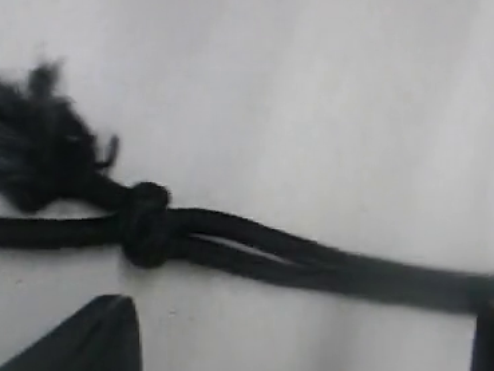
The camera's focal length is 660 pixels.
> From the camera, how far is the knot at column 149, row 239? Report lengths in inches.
around 6.9 inches
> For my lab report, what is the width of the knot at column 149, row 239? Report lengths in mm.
around 13 millimeters
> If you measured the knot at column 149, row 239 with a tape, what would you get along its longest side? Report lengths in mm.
around 23 millimeters
